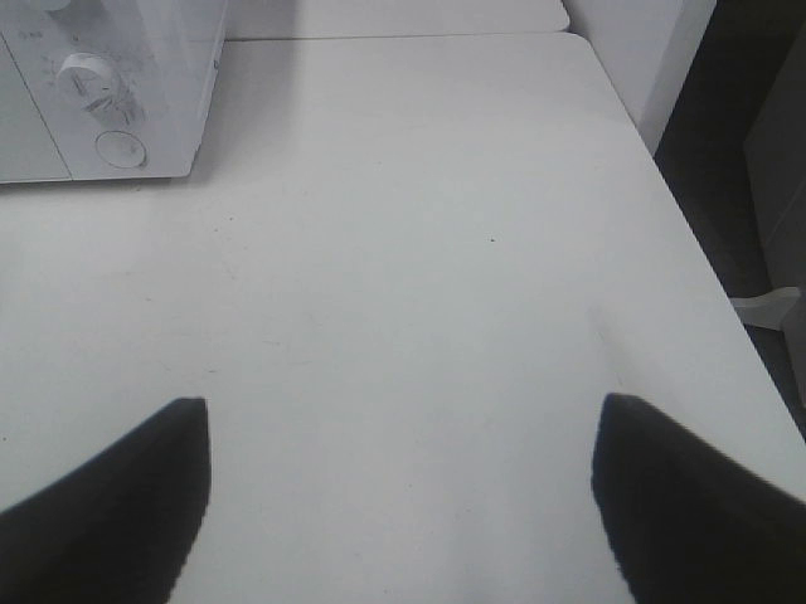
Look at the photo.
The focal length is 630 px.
Tell me if the round button near (121,150) would slide into a 2 cm opening without touching the sides. no
How far is the microwave from where the picture was taken? [centimetres] 43.0
Let me know the depth of the round button near (121,150). [centimetres] 48.6
